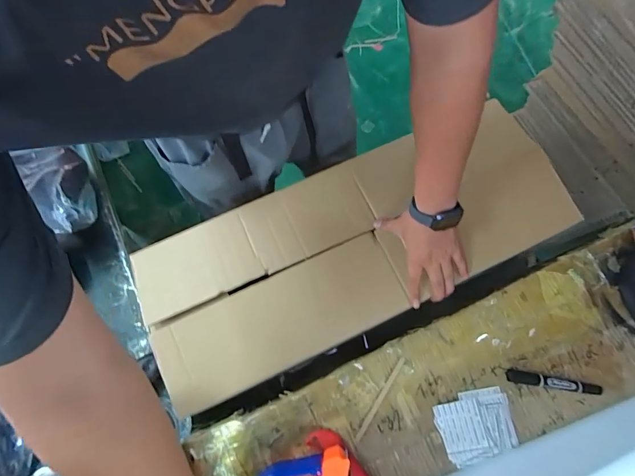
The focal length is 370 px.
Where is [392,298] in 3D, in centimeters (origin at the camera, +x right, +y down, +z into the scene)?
(13.1, 10.5, 64.1)

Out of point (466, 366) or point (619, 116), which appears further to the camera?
point (619, 116)

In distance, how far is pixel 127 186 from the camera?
156.0 cm

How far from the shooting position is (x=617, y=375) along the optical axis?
590mm

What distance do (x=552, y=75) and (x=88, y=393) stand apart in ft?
3.75

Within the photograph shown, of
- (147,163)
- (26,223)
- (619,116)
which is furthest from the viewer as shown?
(147,163)

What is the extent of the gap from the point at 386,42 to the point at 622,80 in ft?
3.73

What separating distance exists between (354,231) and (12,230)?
528 millimetres

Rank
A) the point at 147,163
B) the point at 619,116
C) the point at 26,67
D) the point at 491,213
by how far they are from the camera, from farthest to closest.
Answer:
the point at 147,163 → the point at 619,116 → the point at 491,213 → the point at 26,67

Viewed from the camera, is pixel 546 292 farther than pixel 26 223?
Yes

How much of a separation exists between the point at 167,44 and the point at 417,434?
2.030 ft

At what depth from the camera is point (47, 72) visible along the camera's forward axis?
9.10 inches

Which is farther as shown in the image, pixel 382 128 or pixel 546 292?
pixel 382 128

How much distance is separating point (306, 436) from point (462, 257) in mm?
392

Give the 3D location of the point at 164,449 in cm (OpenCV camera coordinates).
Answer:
(-15.0, 20.8, 35.9)

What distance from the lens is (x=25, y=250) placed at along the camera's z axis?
0.24 meters

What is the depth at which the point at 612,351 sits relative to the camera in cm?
59.9

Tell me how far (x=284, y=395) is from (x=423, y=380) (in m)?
0.23

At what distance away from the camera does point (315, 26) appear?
33.3cm

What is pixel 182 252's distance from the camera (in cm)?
68.0

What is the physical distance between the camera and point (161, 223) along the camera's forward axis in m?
1.53

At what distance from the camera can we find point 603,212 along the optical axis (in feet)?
3.09

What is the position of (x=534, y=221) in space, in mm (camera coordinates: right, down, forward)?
(403, -31, 679)
